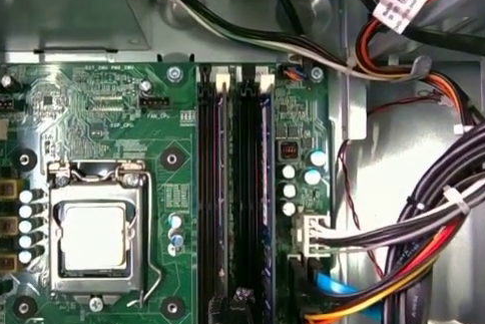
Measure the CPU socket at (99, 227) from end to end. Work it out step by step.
Physical size: about 6.5 cm
Opposite edges: (99, 162), (99, 293)
Apparent size = 293 - 162 = 131 px
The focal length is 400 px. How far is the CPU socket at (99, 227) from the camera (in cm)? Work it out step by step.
Distance from the camera = focal length * physical size / apparent size = 400 * 6.5 / 131 = 19.8 cm
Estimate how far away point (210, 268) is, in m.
0.197
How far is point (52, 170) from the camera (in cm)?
19.8
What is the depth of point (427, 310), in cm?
14.8
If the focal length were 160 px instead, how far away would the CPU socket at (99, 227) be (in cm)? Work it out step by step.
Distance from the camera = focal length * physical size / apparent size = 160 * 6.5 / 131 = 7.9 cm
